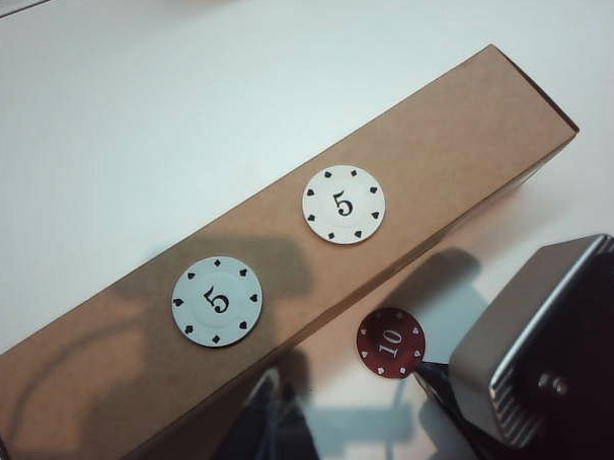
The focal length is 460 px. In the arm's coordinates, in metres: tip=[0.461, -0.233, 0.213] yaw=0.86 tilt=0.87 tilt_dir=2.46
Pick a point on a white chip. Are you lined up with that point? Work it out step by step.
White chip: pixel (219, 293)
Going straight down, the gripper lands at: (306, 397)
Gap right in the picture ≈ -0.036 m
Gap up in the picture ≈ 0.042 m
Picture right, in the arm's axes = (cos(yaw), sin(yaw)) = (cos(0.86), sin(0.86)) = (0.652, 0.758)
Picture up, in the arm's axes = (-sin(yaw), cos(yaw)) = (-0.758, 0.652)
Move = gap right · picture right + gap up · picture up = -0.036 · (0.652, 0.758) + 0.042 · (-0.758, 0.652) = (-0.055, 0.000) m
Target = tip + move = (0.461, -0.233) + (-0.055, 0.000) = (0.406, -0.233) m
Distance to move = √((-0.055)² + 0.000²) = 0.055 m
Lined up (within 0.02 m)? 0.055 ≥ 0.02, so no
